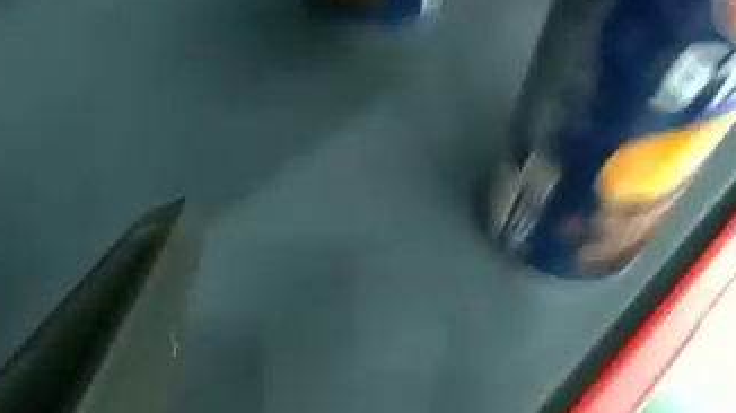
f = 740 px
<question>Which sits closer to the camera, pixel (427, 118) or pixel (448, 396), in this frame?</question>
<answer>pixel (448, 396)</answer>
<question>Pixel (547, 132) is how far from the camera?</question>
<answer>about 0.224 m</answer>
<question>Is pixel (402, 116) out past 0.7 m from the camera?</question>
<answer>no</answer>
